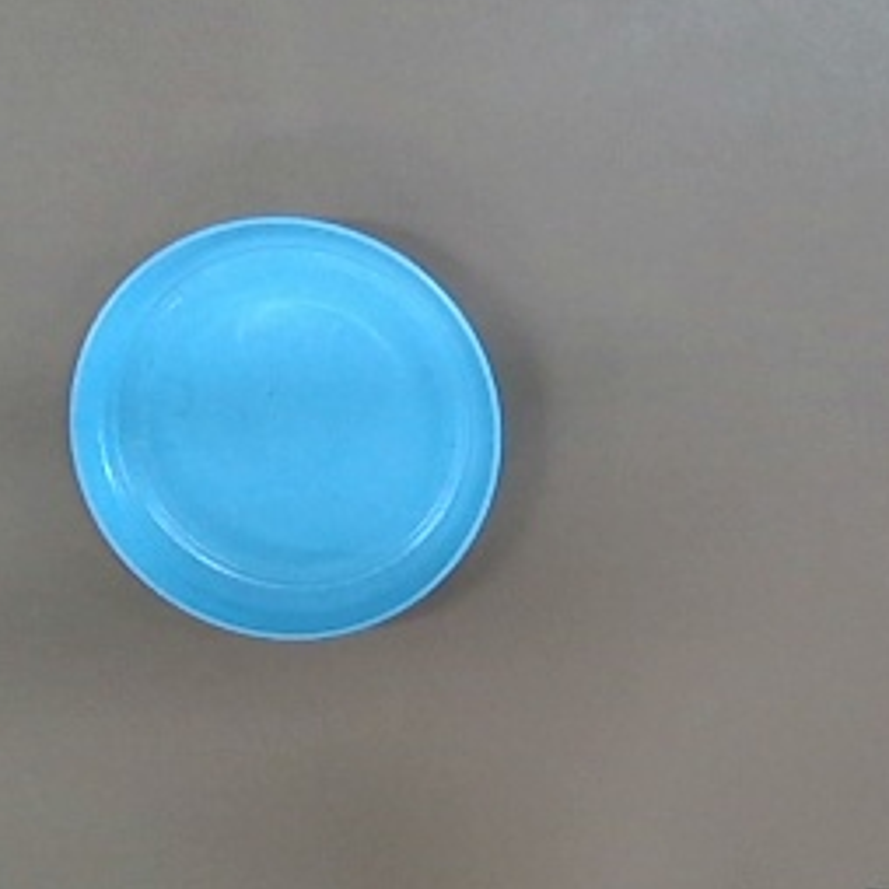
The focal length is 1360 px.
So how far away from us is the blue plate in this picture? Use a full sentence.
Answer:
In this image, the depth of the blue plate is roughly 637mm.
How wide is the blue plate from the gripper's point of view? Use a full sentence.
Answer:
Width-wise, the blue plate comes in at 196mm.
